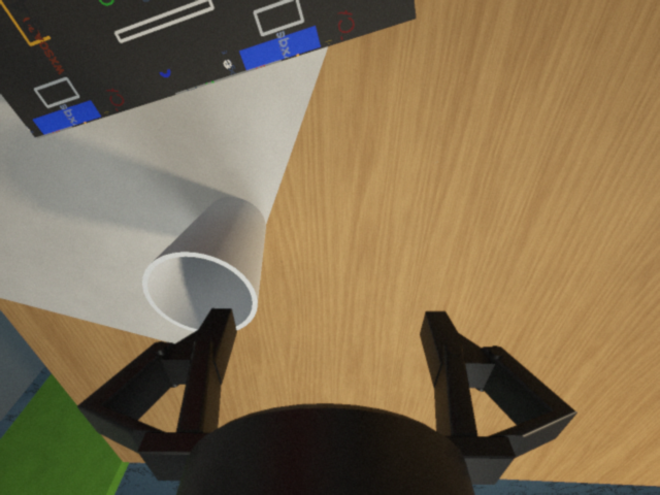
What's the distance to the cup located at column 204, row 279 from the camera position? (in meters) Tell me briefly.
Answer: 0.252 meters or so.
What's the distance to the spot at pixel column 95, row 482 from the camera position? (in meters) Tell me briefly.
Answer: 1.134 meters or so.
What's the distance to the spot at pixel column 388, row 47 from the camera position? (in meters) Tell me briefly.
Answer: 0.199 meters or so.
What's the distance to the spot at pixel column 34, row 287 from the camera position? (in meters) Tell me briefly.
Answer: 0.327 meters or so.
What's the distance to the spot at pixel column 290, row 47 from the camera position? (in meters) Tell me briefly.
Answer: 0.173 meters or so.
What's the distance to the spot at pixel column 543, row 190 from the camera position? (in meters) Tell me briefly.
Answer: 0.249 meters or so.
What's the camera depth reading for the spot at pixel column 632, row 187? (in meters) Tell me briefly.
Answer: 0.245 meters.
